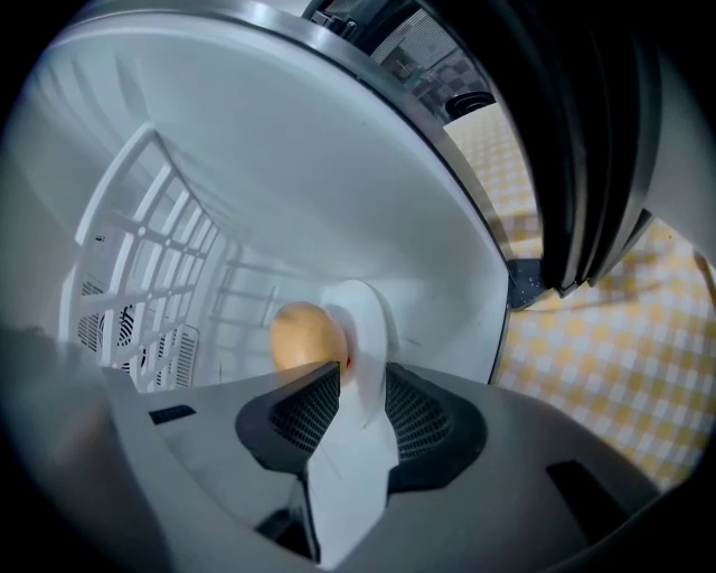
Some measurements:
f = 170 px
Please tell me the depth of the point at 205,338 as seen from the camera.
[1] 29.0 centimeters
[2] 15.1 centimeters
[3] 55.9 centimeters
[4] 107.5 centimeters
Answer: [2] 15.1 centimeters
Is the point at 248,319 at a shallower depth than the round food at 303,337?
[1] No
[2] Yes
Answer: [1] No
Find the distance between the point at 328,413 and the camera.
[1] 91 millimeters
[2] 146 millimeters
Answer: [1] 91 millimeters
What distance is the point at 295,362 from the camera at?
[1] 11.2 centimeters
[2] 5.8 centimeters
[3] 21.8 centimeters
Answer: [1] 11.2 centimeters
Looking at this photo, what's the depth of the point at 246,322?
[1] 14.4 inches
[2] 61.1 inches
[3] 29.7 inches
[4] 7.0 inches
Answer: [4] 7.0 inches
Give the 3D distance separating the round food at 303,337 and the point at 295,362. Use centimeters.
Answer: 1.9 centimeters.
